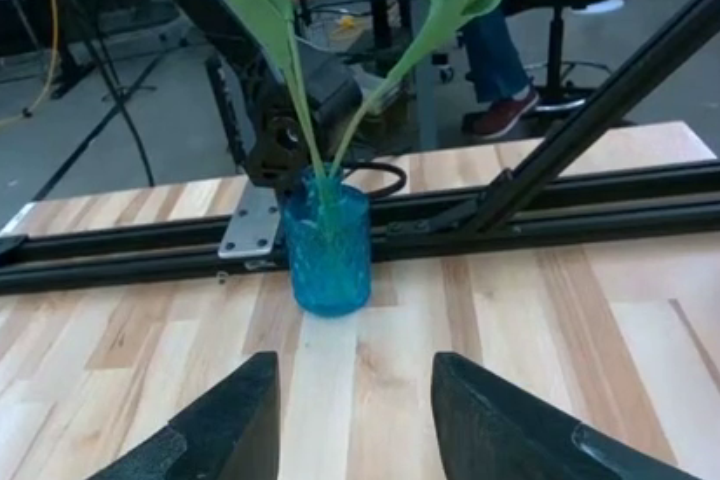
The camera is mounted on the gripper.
Right now, the blue vase at (328,253) is 30.8 cm from the gripper tips.
